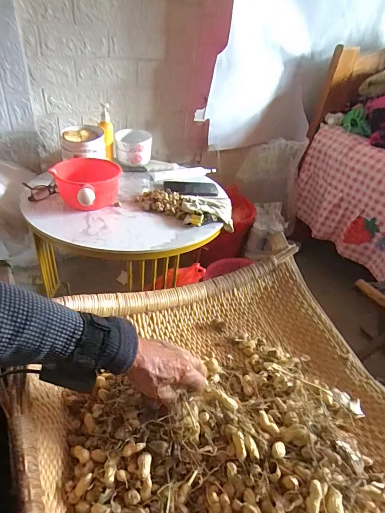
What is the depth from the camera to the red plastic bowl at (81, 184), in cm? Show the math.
Edges: (49, 172), (122, 172)
Physical span across the view ~ 19.8 cm
Apparent span = 122 - 49 = 73 px
Focal length ~ 320 px
Depth = focal length * physical span / apparent span = 320 * 19.8 / 73 = 86.8 cm
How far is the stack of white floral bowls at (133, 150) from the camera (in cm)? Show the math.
Edges: (132, 129), (132, 167)
Physical span across the view ~ 13.1 cm
Apparent span = 167 - 129 = 38 px
Depth = focal length * physical span / apparent span = 320 * 13.1 / 38 = 110.3 cm
